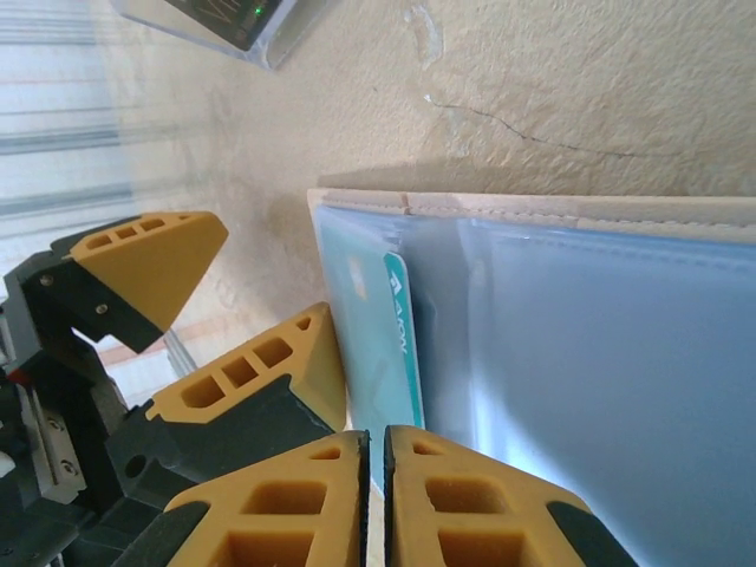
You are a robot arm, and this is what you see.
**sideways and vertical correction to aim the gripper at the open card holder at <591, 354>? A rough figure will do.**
Right by 37 millimeters / up by 25 millimeters.

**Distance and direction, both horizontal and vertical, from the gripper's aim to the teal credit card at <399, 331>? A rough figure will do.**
Right by 5 millimeters / up by 10 millimeters.

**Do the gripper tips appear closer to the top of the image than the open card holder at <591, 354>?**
No.

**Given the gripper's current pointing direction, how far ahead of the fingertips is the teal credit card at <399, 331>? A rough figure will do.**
28 millimeters.

